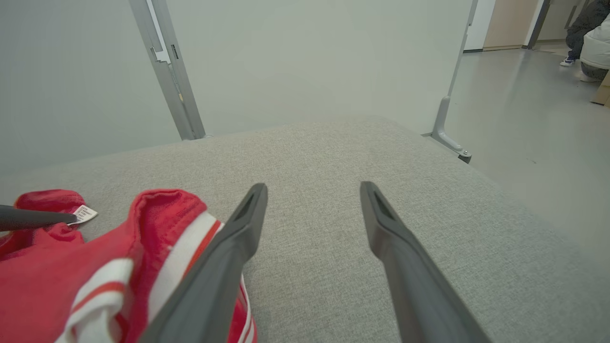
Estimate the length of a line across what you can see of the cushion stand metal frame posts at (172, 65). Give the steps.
Real span ≈ 8.1 cm
Edge pixels: (155, 72), (184, 62)
Span in the image = √((184 - 155)² + (72 - 62)²) = 31 px
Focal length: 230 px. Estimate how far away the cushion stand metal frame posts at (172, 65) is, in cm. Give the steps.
Distance from the camera = focal length · real span / span in the image = 230 · 8.1 / 31 = 60.1 cm
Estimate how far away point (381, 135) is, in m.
0.429
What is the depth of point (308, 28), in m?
0.678
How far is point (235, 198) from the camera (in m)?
0.283
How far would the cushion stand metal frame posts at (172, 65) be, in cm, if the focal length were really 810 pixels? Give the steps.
Distance from the camera = focal length · real span / span in the image = 810 · 8.1 / 31 = 211.6 cm
